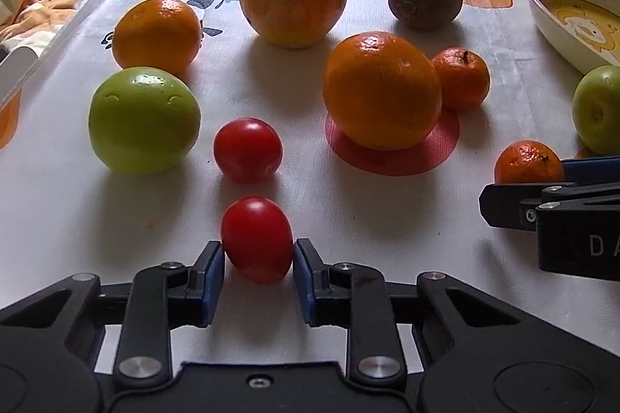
<question>Answer right or left: where is the green apple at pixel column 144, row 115 relative to the small red tomato at pixel column 255, row 227 in the photo?</question>
<answer>left</answer>
<question>Does the width of the green apple fall short of 2.5 centimetres? Write 1 for yes and 0 for no.</question>
<answer>0</answer>
<question>Where is the green apple vertically in the frame compared to the small red tomato at pixel column 255, row 227, up or down?</question>
<answer>up</answer>
